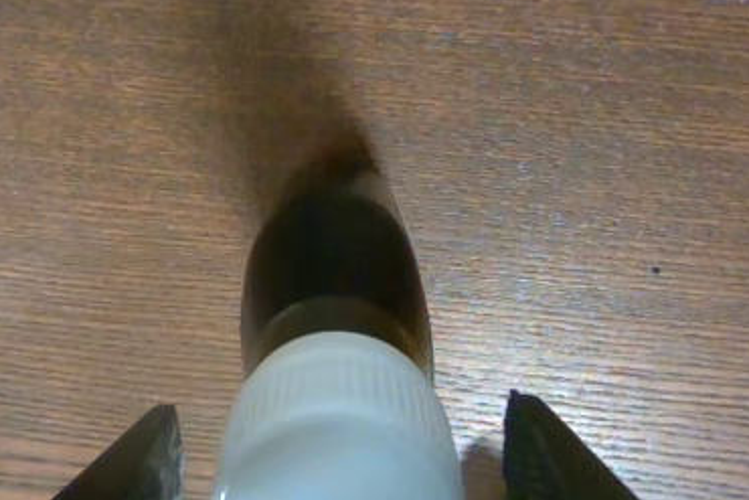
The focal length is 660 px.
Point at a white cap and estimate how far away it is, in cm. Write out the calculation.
Pixel: (337, 484)
Edge pixels: (223, 449), (454, 449)
Size in the image = 454 − 223 = 231 px
True size ≈ 2.8 cm
Depth = focal length × true size ÷ size in the image = 660 × 2.8 ÷ 231 = 8.0 cm
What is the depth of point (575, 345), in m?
0.191
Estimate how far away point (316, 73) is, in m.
0.177
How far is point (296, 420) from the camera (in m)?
0.076
